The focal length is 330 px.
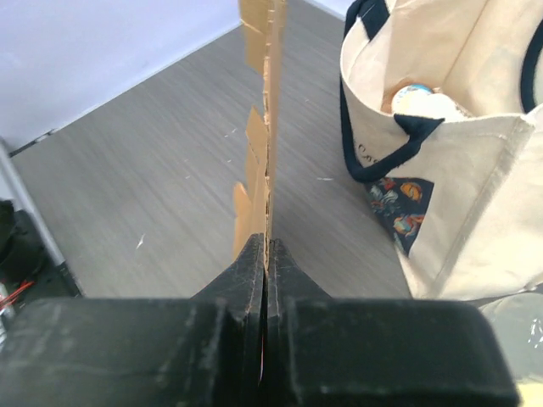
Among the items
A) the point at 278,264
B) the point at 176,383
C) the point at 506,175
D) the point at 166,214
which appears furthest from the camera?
the point at 166,214

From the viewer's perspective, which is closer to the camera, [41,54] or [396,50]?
[396,50]

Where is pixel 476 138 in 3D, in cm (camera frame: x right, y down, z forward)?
(15.4, -4.9, 24.9)

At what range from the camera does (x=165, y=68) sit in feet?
2.245

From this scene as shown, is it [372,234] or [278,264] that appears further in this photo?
[372,234]

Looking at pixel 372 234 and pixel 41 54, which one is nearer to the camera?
pixel 372 234

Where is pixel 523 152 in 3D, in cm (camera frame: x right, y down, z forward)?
(17.9, -3.7, 23.6)

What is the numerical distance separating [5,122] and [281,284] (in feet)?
2.483

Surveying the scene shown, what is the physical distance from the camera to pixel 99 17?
0.607 metres

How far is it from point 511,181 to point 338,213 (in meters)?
0.243

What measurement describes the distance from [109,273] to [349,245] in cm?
33.9

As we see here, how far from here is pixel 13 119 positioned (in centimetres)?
62.6

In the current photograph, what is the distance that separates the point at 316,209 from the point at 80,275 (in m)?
0.350

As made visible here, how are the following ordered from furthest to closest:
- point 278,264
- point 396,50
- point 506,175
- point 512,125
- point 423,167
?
point 396,50 > point 423,167 > point 506,175 > point 512,125 > point 278,264

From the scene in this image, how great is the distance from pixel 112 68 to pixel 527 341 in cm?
77.9

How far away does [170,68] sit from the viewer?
682mm

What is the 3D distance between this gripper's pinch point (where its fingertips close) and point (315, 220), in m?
0.338

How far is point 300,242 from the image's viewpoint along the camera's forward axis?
1.525ft

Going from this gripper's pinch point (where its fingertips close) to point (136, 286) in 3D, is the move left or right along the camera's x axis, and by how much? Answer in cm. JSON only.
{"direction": "left", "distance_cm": 18.4}

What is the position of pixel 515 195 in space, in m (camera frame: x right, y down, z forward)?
(0.207, -0.007, 0.281)

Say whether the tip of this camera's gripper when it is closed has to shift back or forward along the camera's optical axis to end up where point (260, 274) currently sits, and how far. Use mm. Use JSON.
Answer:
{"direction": "back", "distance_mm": 51}

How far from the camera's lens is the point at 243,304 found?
74 millimetres

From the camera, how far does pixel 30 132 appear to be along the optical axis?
650 millimetres

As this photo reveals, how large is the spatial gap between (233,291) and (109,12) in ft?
2.337

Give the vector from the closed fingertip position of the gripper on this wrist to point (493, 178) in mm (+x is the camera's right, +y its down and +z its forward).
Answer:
(180, -38, 114)

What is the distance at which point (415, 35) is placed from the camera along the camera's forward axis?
1.385 ft

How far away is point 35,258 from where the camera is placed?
45.6 cm
